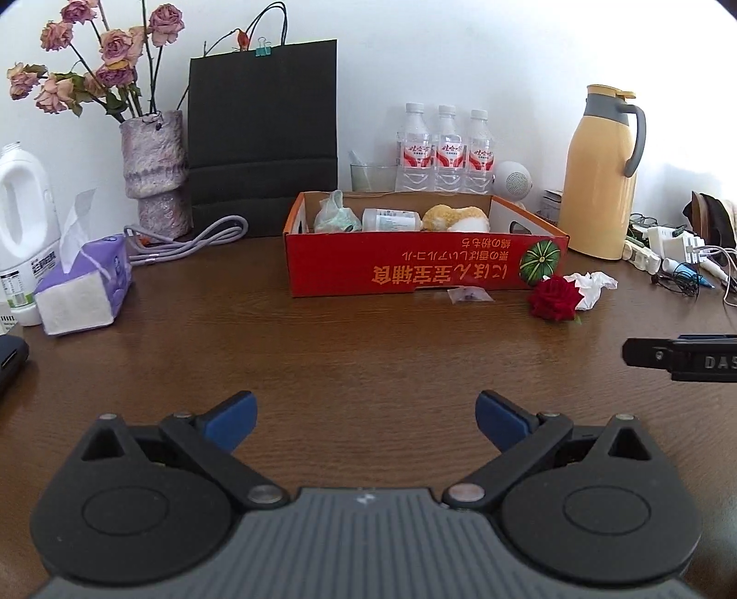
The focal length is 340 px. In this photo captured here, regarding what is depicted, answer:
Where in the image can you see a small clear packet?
(469, 293)

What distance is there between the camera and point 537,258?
36.2cm

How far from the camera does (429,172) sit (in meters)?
0.584

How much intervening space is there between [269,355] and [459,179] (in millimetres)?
491

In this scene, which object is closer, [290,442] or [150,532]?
[150,532]

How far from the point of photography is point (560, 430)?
79 mm

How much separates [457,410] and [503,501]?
174mm

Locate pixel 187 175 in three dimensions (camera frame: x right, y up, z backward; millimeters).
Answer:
(-323, 240, -525)

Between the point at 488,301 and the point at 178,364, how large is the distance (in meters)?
0.313

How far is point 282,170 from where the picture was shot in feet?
1.655

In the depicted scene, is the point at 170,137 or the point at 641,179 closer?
the point at 170,137

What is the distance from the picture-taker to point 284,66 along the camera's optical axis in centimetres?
42.7

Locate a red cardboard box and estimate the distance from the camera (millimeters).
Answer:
[414,272], 357 millimeters

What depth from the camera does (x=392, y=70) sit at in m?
0.527

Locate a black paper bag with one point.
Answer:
[262, 134]

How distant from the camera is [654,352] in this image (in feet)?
0.512

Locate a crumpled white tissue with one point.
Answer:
[591, 284]

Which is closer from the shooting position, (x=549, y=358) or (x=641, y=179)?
(x=549, y=358)

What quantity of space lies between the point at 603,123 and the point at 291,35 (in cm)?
57.1

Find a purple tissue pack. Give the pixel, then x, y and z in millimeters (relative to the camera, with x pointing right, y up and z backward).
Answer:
[83,290], at (-296, 20, -268)

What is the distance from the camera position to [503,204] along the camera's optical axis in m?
0.512

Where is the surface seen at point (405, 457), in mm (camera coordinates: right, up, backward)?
(22, -88, -190)
